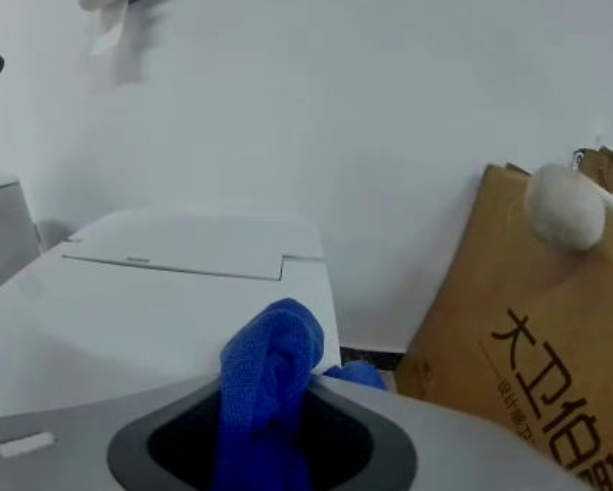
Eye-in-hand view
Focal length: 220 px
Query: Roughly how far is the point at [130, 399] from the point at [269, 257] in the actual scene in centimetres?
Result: 21.0
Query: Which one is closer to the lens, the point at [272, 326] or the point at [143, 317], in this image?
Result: point at [272, 326]
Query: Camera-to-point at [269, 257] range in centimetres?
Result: 25.6
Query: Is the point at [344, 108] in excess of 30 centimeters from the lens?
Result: Yes
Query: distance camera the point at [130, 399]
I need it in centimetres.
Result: 5.1
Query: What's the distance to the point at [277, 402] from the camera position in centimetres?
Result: 7.7
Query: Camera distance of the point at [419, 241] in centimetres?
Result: 51.5
